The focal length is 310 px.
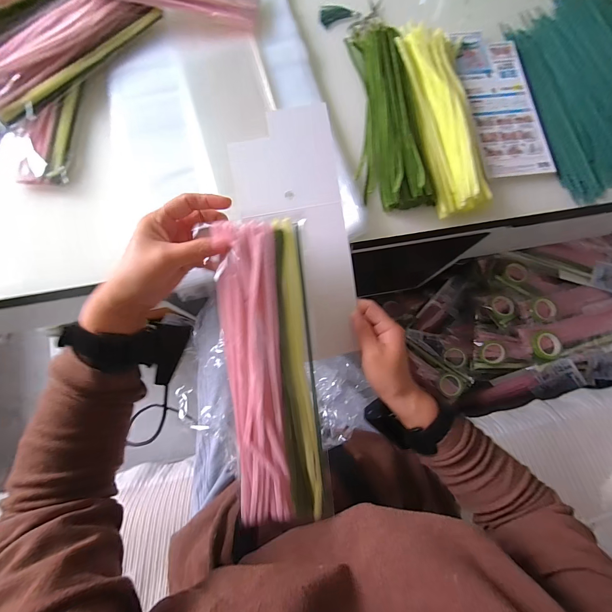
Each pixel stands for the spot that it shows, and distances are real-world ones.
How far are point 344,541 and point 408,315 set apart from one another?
2.457ft

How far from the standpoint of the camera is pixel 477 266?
823mm

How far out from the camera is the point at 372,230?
0.457 metres

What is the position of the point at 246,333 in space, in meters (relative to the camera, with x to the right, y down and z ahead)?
(-0.055, 0.025, 0.286)

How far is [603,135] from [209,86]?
2.060ft

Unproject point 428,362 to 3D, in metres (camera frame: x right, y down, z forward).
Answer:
(0.313, 0.142, 0.785)

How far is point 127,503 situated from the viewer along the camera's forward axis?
542mm

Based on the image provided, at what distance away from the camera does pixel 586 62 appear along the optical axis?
1.716 feet

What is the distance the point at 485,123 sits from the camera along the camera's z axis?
490 millimetres

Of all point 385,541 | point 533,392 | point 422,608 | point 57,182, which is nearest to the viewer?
point 422,608

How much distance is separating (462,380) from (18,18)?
1077 millimetres

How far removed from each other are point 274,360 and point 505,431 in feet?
1.806

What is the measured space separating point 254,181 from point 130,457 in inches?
26.16

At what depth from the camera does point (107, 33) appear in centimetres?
48.4

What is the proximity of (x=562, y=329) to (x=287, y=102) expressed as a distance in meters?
0.832

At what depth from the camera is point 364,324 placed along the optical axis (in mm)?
342

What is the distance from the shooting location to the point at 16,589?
0.654 feet

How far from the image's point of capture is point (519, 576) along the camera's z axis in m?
0.228

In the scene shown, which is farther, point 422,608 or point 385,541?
point 385,541

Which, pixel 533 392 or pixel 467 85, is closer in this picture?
pixel 467 85

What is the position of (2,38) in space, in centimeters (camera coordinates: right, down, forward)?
(-47.4, -41.7, 48.2)

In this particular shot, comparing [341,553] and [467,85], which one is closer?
[341,553]

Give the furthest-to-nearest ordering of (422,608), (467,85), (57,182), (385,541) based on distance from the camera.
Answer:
(467,85), (57,182), (385,541), (422,608)
